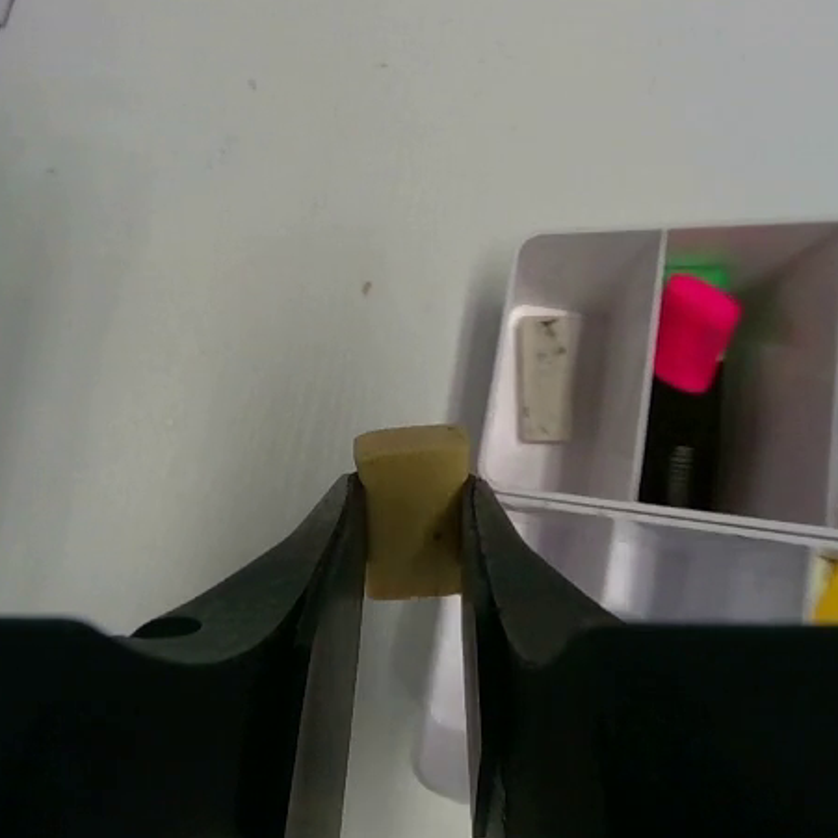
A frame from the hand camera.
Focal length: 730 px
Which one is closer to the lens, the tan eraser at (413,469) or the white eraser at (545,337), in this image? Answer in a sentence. Of the tan eraser at (413,469) and the white eraser at (545,337), the lower depth value goes to the tan eraser.
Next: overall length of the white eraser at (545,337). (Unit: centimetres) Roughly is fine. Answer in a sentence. The true length of the white eraser at (545,337), not its pixel size, is 5 centimetres.
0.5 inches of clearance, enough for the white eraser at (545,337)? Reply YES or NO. NO
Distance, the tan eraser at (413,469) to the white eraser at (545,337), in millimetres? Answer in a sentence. As the crow flies, the tan eraser at (413,469) to the white eraser at (545,337) is 189 millimetres.
